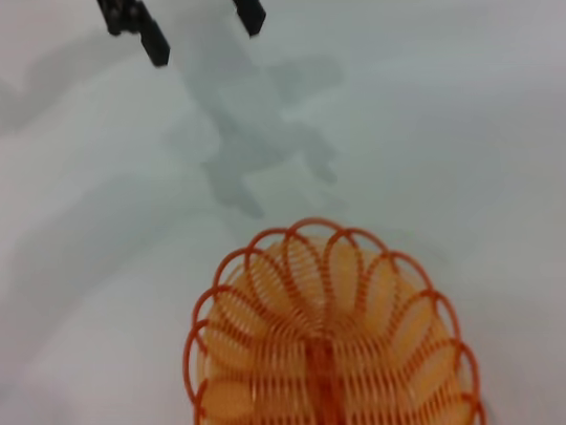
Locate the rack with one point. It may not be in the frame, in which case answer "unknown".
unknown
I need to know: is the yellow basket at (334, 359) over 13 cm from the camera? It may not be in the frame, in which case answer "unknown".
yes
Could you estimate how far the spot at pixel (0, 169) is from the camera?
approximately 49.7 cm
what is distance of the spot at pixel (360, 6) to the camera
approximately 65.0 cm
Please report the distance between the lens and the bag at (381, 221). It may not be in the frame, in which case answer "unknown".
unknown
